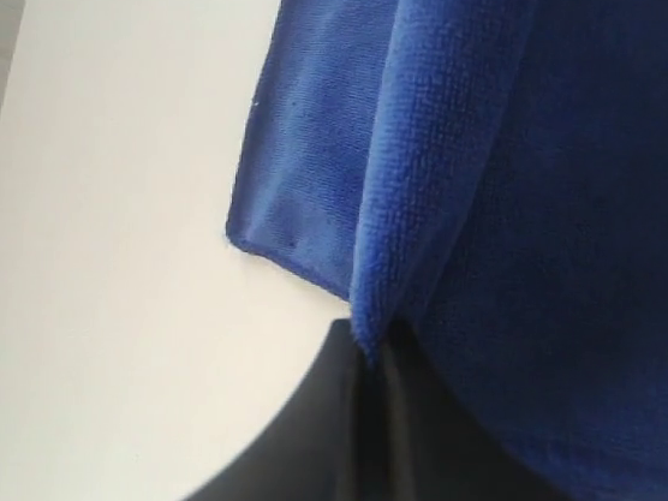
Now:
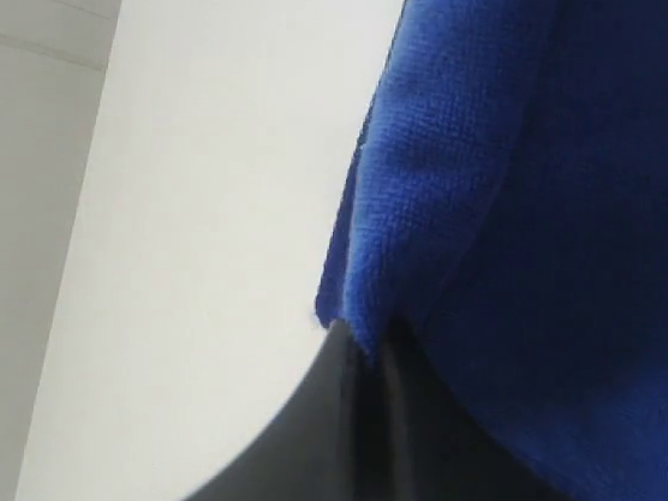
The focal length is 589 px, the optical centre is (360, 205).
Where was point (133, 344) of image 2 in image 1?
[53, 275]
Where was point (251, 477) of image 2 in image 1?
on the gripper
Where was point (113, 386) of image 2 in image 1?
[33, 314]
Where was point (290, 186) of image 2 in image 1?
[196, 129]
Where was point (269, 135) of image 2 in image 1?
[178, 89]
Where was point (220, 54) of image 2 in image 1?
[135, 23]
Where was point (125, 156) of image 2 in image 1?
[43, 114]
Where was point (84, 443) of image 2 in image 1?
[3, 370]
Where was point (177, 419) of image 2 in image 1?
[95, 330]
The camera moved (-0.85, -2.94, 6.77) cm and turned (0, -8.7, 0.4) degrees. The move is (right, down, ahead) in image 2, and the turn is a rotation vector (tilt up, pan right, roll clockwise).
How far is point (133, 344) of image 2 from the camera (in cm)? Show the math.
Match in image 1: (53, 275)
Lens distortion: small
Corrected for the turn = (53, 275) rotated by (0, 8.7, -0.4) degrees = (160, 272)
Disparity in y = 272 - 344 = -72 px
Pixels from centre = 272 - 205 = 67 px
Depth = (focal length × move down - pixels from centre × move ahead) / disparity = (589 × (-2.94) - 67 × 6.77) / (-72) = (-1731.66 - 453.59) / (-72) = -2185.25 / (-72) = 30.4 cm
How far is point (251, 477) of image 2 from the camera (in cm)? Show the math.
Match in image 1: it moves with the camera, so can't triangulate
Depth by eye ≈ 6.7 cm
